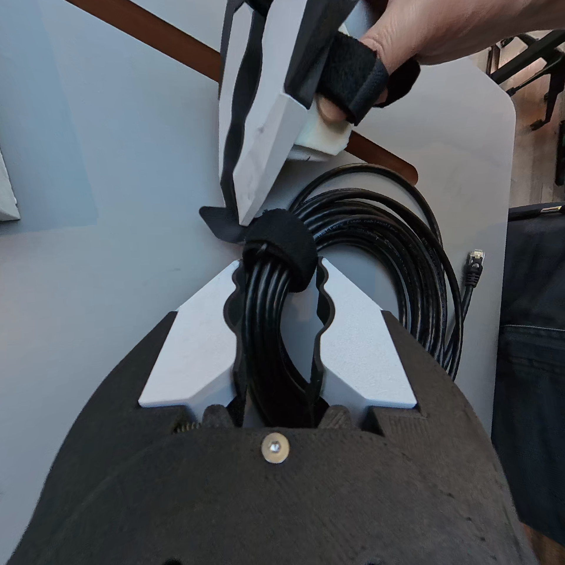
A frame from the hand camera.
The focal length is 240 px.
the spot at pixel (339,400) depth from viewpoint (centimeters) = 6.8
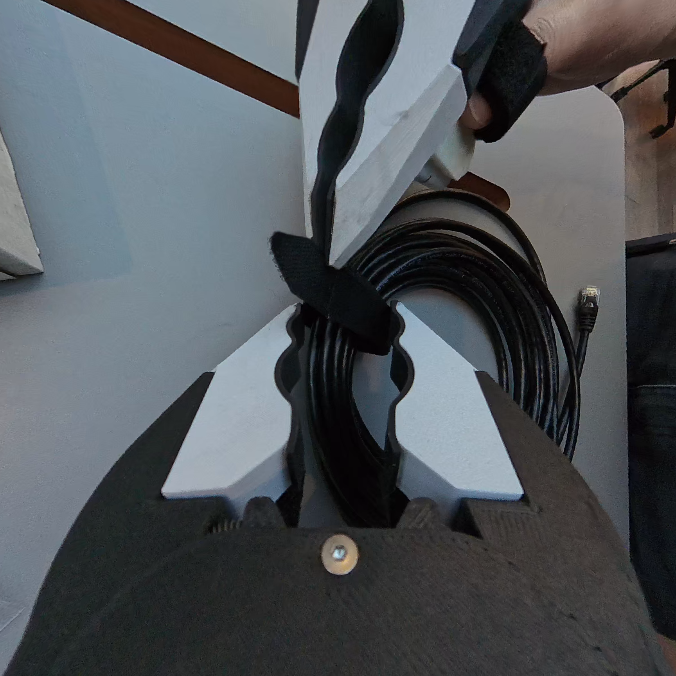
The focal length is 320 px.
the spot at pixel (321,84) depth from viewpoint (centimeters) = 10.5
